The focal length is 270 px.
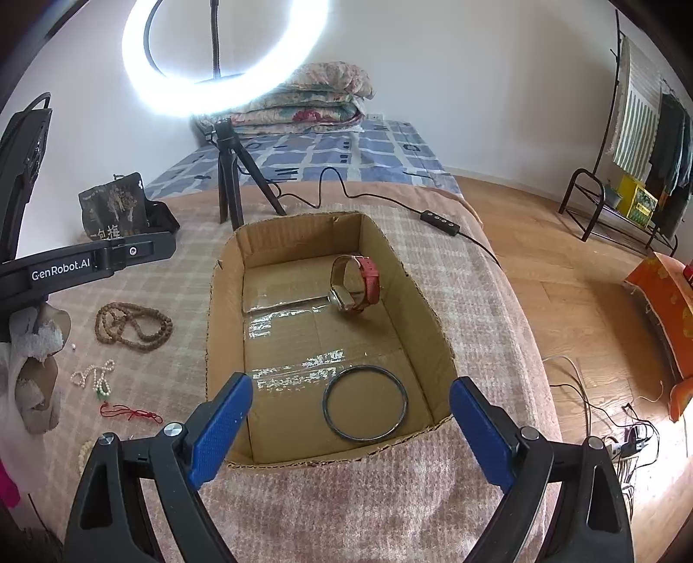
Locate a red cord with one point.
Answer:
[130, 412]

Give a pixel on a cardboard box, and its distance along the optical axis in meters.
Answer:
(225, 312), 0.236 meters

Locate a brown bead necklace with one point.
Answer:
(132,327)

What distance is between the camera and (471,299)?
11.82 inches

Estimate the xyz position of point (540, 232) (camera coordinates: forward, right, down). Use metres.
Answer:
(1.080, 0.994, -0.354)

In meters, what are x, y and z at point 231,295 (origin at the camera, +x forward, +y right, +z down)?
(0.260, -0.122, -0.006)

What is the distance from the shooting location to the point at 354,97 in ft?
2.696

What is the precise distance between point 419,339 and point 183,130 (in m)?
1.228

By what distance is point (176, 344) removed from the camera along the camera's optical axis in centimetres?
25.3

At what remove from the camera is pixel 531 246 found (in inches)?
38.92

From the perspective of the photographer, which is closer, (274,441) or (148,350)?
(274,441)

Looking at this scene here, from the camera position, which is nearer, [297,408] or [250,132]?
[297,408]

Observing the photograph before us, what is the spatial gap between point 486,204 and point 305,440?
1.448m

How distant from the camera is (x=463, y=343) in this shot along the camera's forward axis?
0.259 meters

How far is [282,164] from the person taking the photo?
669 millimetres

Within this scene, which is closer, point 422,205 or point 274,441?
point 274,441

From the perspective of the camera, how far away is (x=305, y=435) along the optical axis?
19.3 centimetres

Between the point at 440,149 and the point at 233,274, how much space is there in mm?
1576

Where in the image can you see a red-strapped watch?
(355, 284)

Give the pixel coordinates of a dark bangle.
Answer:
(366, 403)

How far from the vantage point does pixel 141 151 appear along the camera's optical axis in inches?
24.07

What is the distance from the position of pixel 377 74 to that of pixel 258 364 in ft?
5.125
